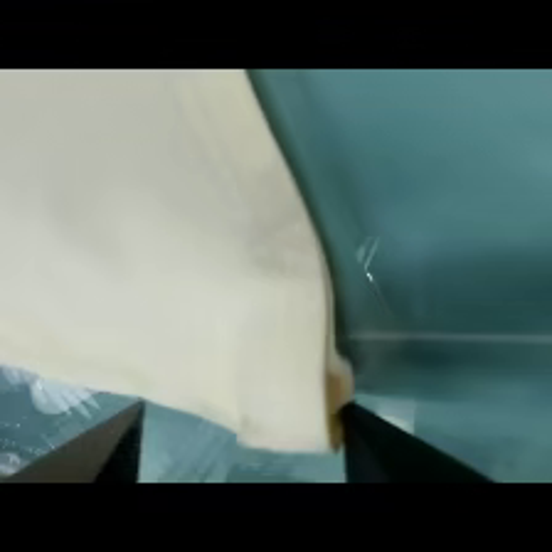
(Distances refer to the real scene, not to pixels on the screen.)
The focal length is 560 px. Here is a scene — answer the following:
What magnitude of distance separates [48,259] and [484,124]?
0.552 ft

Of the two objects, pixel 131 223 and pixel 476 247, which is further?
pixel 131 223

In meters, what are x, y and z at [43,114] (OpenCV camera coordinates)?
(-0.060, -0.059, 0.172)

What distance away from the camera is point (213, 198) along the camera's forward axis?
15.8 centimetres

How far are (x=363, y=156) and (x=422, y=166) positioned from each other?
0.048 ft

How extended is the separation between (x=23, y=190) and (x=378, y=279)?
128 millimetres

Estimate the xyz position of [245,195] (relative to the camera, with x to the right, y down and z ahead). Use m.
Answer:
(0.001, -0.030, 0.153)

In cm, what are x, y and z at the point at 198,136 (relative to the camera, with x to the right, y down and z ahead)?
(-1.1, -4.4, 14.7)

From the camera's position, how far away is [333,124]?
0.13m

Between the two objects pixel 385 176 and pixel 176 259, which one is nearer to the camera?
pixel 385 176

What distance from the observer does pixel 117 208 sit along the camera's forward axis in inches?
7.17

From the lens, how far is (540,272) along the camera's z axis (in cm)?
12.5

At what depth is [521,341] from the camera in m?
0.14

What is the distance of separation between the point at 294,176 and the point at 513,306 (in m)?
0.06

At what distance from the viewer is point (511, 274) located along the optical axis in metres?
0.13

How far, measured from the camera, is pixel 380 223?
5.59 inches

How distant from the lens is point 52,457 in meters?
0.15

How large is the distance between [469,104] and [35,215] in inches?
6.10

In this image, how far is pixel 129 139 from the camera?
0.528 ft

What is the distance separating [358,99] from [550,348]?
0.07 meters

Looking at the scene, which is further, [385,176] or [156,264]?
[156,264]
